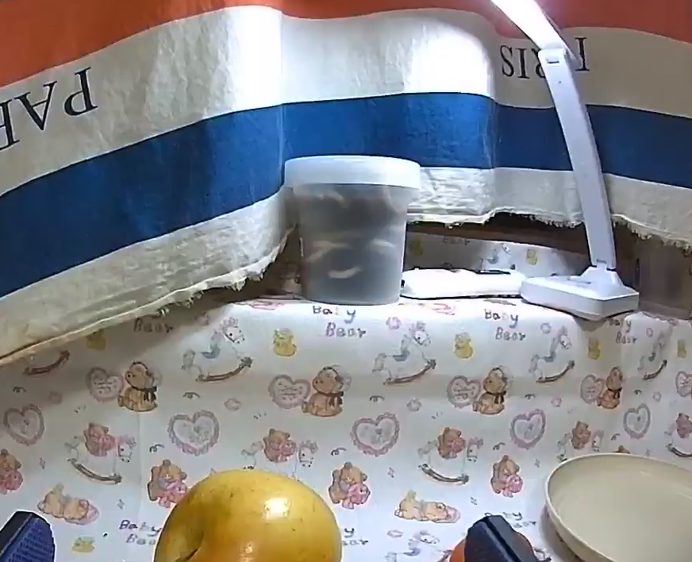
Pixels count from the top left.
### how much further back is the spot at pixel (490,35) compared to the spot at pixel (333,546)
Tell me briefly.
Approximately 20.3 centimeters.

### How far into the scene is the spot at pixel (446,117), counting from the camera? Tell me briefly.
Approximately 38.5 centimeters.

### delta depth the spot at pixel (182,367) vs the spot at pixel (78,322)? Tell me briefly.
Roughly 5.1 centimeters farther from the camera.

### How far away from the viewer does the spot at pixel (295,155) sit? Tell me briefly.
It's roughly 38.1 centimeters from the lens.

